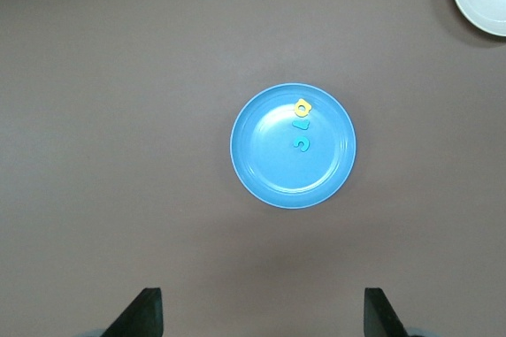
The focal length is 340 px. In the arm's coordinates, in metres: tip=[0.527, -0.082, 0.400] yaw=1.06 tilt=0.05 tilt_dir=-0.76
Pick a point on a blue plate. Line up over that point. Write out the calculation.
Blue plate: at (294, 153)
Spot straight below the gripper: (282, 169)
Offset right in the picture ≈ 0.020 m
Offset up in the picture ≈ 0.026 m
Picture right, in the arm's axes = (cos(yaw), sin(yaw)) = (cos(1.06), sin(1.06)) = (0.489, 0.872)
Picture up, in the arm's axes = (-sin(yaw), cos(yaw)) = (-0.872, 0.489)
Move = offset right × picture right + offset up × picture up = 0.020 × (0.489, 0.872) + 0.026 × (-0.872, 0.489) = (-0.013, 0.030) m
Target = tip + move = (0.527, -0.082) + (-0.013, 0.030) = (0.514, -0.052) m
Length of the move = √((-0.013)² + 0.030²) = 0.033 m
Lined up already (within 0.02 m)? 0.033 ≥ 0.02, so no
